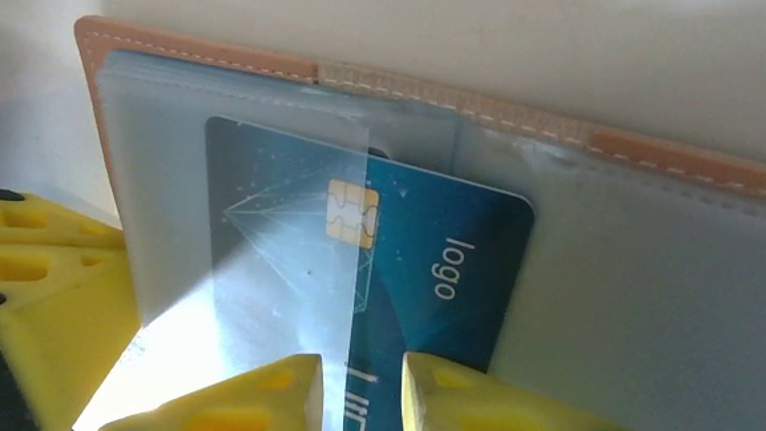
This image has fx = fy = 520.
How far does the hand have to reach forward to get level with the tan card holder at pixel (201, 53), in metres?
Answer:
about 0.03 m
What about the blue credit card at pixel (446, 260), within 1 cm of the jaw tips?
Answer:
no
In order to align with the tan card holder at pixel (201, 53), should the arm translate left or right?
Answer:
left
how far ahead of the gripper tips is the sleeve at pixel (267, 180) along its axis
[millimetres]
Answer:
about 12 mm
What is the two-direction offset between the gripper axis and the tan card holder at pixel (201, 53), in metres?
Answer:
left: 0.03 m; up: 0.05 m
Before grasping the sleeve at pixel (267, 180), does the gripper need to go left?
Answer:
yes
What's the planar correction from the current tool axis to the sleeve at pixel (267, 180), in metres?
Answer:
left: 0.02 m; up: 0.03 m
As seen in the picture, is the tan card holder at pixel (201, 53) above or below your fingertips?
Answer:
above
